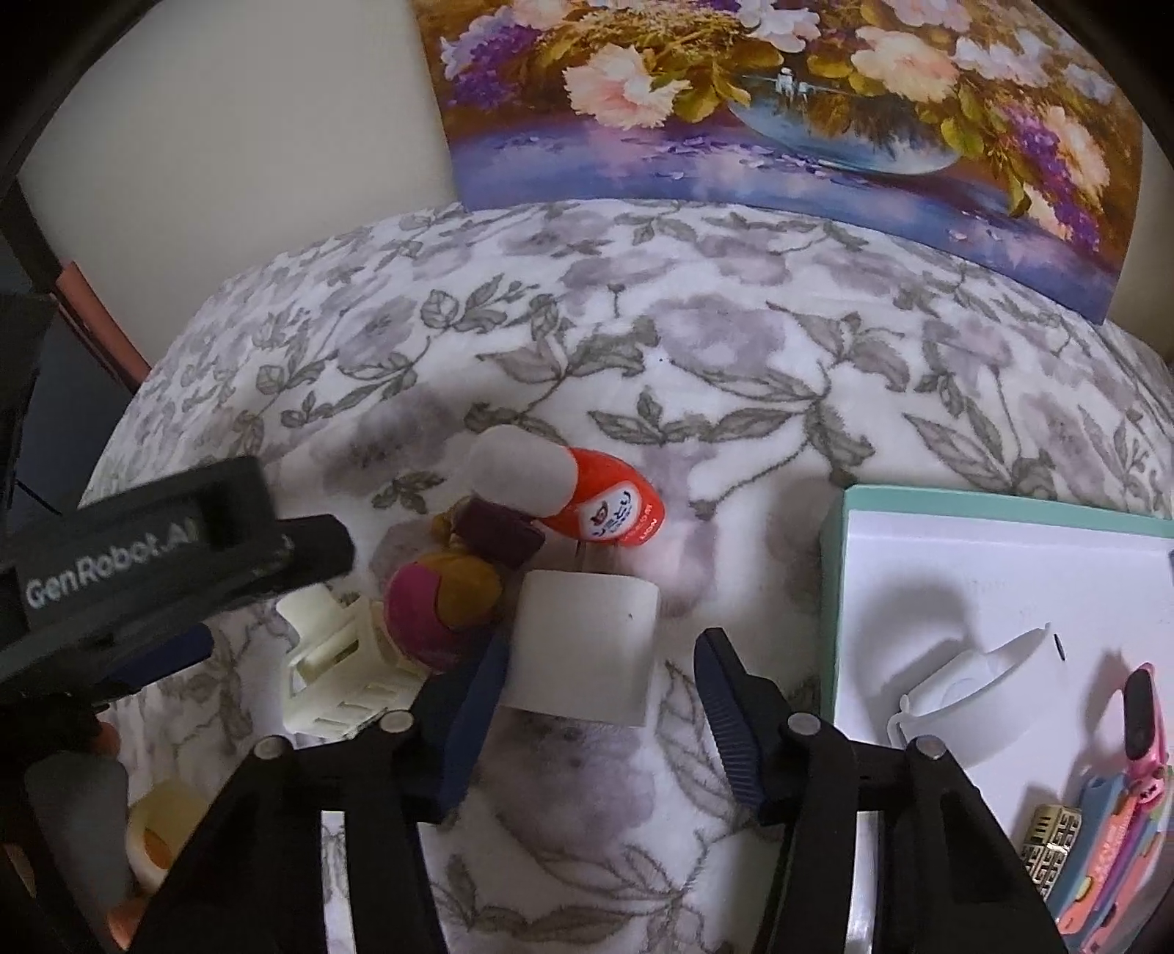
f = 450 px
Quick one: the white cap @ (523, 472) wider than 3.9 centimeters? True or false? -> false
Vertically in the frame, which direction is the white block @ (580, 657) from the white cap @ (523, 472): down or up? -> down
